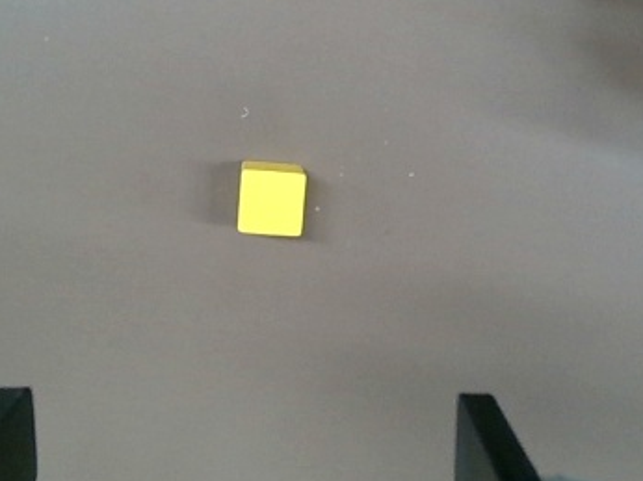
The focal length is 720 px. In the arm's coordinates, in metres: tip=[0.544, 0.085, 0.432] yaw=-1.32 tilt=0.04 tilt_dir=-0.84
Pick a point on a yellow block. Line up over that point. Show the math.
Yellow block: pixel (272, 192)
Spot straight below the gripper: (263, 178)
Offset right in the image ≈ 0.007 m
Offset up in the image ≈ -0.010 m
Image right, in the arm's axes = (cos(yaw), sin(yaw)) = (cos(-1.32), sin(-1.32)) = (0.248, -0.969)
Image up, in the arm's axes = (-sin(yaw), cos(yaw)) = (0.969, 0.248)
Move = offset right * image right + offset up * image up = 0.007 * (0.248, -0.969) + (-0.010) * (0.969, 0.248) = (-0.008, -0.009) m
Target = tip + move = (0.544, 0.085) + (-0.008, -0.009) = (0.536, 0.076) m
Length of the move = sqrt((-0.008)^2 + (-0.009)^2) = 0.012 m
Lined up already (within 0.02 m)? 0.012 < 0.02, so yes
